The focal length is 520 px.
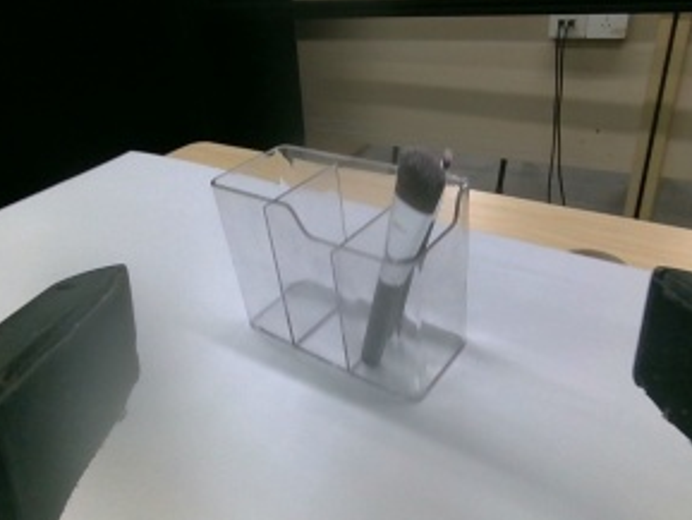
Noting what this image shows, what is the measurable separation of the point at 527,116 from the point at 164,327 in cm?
130.5

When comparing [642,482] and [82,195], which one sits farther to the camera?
[82,195]

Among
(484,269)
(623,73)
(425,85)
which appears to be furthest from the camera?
(425,85)

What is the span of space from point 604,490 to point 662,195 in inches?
61.02

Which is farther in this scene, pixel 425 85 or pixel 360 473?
pixel 425 85

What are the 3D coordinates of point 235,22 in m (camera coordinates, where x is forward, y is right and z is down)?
(1.334, -0.288, -0.620)

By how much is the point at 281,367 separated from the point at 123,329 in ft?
0.72

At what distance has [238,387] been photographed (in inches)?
11.37

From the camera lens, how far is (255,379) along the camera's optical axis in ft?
0.96

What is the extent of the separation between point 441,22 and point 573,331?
51.44 inches

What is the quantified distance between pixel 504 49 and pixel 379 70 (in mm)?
383

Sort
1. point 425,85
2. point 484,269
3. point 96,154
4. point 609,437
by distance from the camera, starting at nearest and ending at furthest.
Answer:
point 609,437 → point 484,269 → point 96,154 → point 425,85

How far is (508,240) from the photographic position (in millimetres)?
380

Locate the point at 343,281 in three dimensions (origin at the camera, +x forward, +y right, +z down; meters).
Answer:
(0.248, -0.001, 0.010)

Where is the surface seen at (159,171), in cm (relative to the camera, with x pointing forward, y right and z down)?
(57.7, -21.0, -10.0)

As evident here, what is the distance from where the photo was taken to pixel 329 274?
25.3cm

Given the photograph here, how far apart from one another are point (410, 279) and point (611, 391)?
4.80 inches

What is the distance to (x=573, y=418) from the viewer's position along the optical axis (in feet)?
0.81

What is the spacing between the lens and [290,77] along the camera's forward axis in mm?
1360

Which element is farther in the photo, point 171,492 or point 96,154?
point 96,154

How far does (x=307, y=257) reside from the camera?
10.11 inches

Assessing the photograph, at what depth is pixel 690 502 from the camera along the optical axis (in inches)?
8.25

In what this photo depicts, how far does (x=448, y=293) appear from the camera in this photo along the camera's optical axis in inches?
10.20
